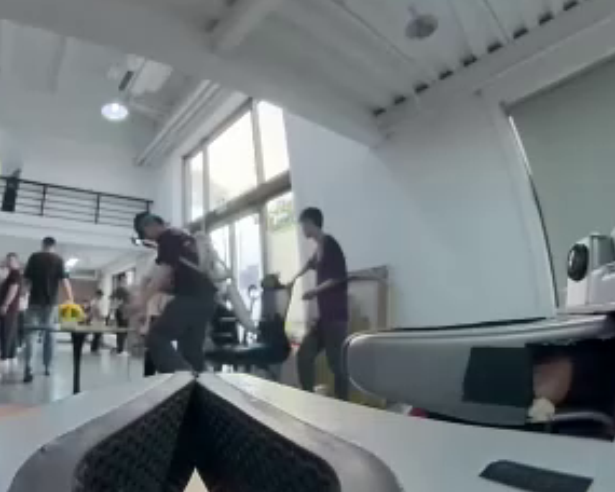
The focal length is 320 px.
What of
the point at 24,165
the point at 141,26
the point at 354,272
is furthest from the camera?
the point at 24,165

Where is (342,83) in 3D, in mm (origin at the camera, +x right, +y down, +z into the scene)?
(346, -1334, 2631)

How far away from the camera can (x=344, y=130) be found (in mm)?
2956

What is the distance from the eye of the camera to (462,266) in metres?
2.745

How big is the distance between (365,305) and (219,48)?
2.491 meters

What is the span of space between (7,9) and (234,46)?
4.398 ft

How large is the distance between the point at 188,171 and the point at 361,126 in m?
4.524

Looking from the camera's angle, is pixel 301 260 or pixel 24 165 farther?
pixel 24 165

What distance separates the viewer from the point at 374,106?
3.069m

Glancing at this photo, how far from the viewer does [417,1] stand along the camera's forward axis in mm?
1864

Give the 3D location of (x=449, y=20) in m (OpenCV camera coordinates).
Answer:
(1.101, -1.503, 2.065)

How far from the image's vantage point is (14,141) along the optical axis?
469.7cm

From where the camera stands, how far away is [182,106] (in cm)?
495.5

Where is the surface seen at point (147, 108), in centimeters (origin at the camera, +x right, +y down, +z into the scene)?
(-302.3, -276.0, 555.9)

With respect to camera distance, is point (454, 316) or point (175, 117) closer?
point (454, 316)

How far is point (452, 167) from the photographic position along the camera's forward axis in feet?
9.307

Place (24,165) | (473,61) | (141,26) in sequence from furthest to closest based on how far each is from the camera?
1. (24,165)
2. (473,61)
3. (141,26)

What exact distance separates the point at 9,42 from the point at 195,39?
4828mm

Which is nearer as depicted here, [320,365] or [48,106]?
[320,365]

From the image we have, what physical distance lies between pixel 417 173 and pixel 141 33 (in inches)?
99.38

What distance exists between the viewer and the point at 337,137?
11.938ft

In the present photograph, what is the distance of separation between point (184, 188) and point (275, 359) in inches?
181.33

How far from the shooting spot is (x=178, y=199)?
20.032 feet
